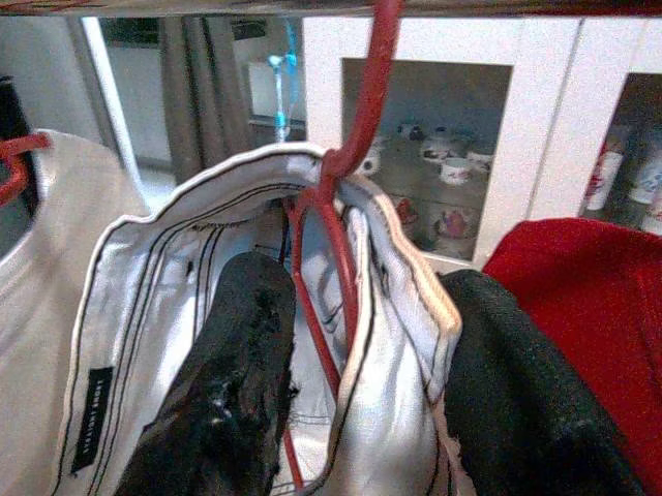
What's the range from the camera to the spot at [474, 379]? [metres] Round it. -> 0.07m
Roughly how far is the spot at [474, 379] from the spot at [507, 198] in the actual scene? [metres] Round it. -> 0.59m
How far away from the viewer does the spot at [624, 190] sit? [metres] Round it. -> 0.65m
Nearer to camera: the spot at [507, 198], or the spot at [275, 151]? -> the spot at [275, 151]
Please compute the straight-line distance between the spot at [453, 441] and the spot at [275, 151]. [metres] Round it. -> 0.07m
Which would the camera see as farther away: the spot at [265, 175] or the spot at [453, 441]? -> the spot at [265, 175]
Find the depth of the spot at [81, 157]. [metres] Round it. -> 0.25m
